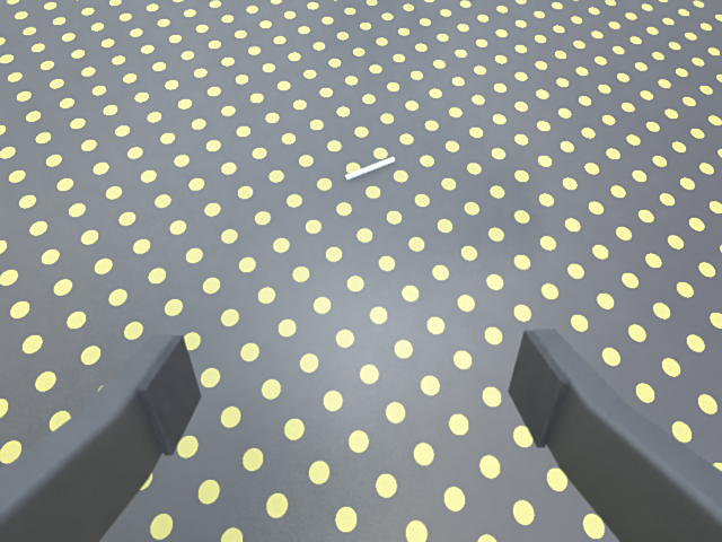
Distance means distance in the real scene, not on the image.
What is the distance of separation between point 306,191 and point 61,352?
5.50 inches

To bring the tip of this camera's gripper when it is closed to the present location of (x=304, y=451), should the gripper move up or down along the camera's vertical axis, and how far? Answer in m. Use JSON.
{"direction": "down", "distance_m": 0.049}

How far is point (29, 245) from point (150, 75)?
0.129m

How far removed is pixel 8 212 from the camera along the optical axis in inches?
7.26

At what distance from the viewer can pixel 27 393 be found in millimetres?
151

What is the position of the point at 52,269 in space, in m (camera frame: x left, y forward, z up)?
(0.155, 0.173, 0.001)

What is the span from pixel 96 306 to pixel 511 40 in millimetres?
312

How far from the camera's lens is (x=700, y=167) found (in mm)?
211

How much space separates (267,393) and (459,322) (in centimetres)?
9.6

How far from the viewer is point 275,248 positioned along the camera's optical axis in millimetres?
181

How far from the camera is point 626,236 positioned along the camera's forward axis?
19.1cm

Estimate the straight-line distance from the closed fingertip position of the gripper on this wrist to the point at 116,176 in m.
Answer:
0.185

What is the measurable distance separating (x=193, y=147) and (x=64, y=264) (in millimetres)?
92

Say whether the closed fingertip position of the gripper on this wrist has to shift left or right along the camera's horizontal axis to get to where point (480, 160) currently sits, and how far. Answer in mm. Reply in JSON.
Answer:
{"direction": "right", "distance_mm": 73}

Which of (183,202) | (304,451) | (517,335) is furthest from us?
(183,202)

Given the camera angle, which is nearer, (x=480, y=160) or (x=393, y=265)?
(x=393, y=265)

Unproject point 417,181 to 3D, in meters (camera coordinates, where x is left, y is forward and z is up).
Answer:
(-0.033, 0.201, 0.052)

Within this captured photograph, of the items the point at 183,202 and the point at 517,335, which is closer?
the point at 517,335

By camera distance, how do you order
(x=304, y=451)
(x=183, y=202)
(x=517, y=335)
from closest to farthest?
(x=304, y=451) → (x=517, y=335) → (x=183, y=202)

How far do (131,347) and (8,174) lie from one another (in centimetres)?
13.2

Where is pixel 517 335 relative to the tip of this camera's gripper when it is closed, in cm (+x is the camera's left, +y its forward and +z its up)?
(-7.7, 6.9, -0.5)

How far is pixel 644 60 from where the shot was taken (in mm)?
247

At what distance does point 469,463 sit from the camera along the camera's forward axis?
0.146m

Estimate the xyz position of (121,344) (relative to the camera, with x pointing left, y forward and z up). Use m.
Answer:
(0.111, 0.160, -0.034)

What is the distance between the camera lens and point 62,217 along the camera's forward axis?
0.184 m

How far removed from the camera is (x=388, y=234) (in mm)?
187

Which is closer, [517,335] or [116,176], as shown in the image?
[517,335]
